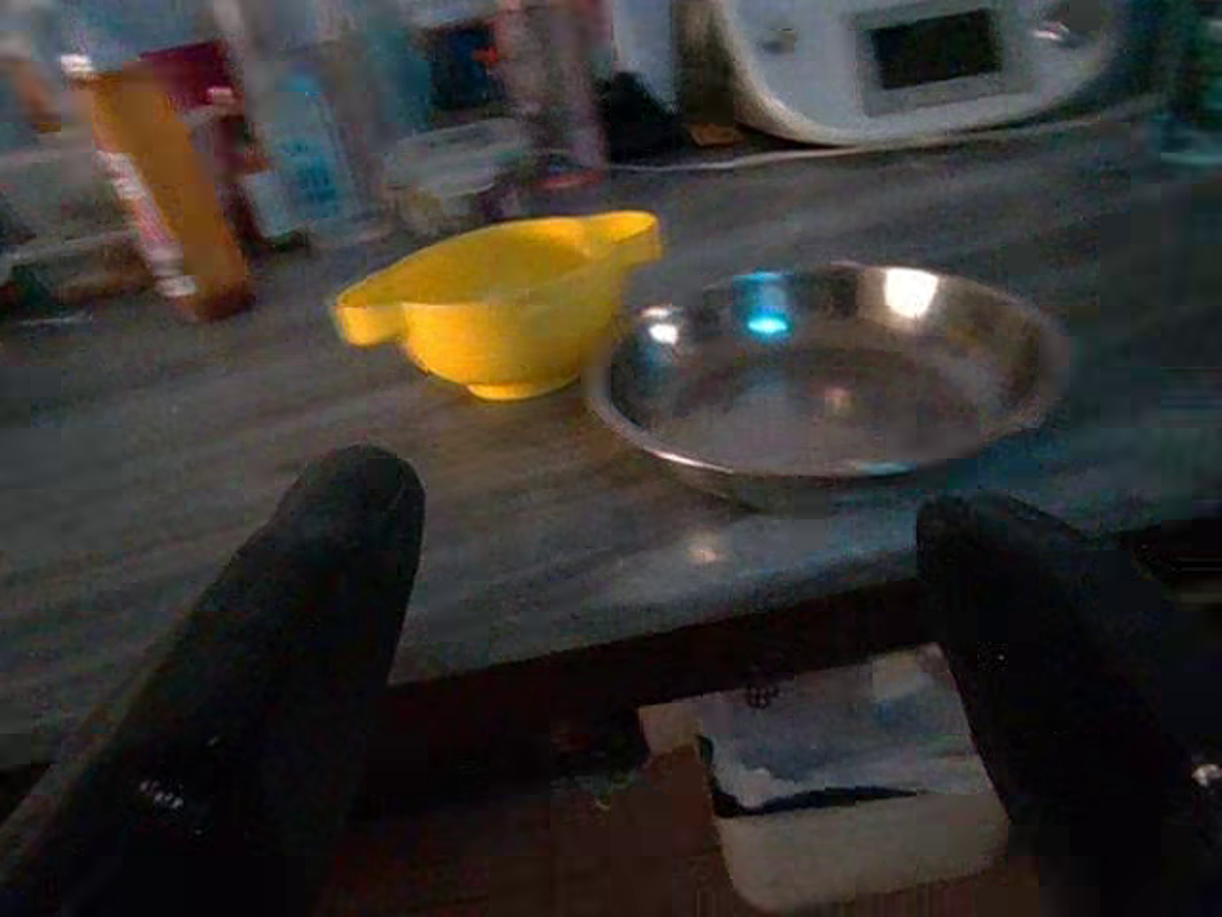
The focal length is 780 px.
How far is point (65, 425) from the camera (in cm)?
39.6
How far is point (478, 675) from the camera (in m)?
0.222
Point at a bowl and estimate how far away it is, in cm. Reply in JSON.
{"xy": [503, 306], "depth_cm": 28.8}
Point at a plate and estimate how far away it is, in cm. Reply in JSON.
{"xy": [835, 383], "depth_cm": 28.8}
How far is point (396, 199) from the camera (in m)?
0.538
